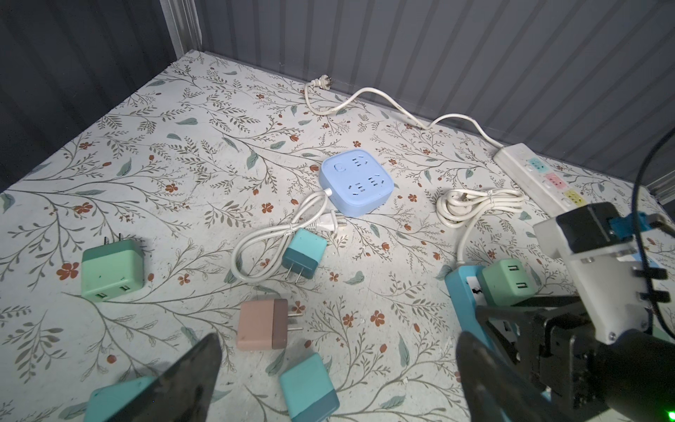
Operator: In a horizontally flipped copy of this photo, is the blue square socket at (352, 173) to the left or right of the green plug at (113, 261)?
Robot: Left.
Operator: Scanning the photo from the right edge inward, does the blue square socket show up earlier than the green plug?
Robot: Yes.
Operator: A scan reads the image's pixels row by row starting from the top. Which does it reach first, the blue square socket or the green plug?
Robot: The blue square socket.
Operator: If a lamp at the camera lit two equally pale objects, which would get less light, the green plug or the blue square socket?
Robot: The blue square socket.
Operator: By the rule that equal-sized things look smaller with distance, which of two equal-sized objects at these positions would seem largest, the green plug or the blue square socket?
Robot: The green plug.
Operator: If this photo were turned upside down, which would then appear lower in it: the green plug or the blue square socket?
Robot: The blue square socket.
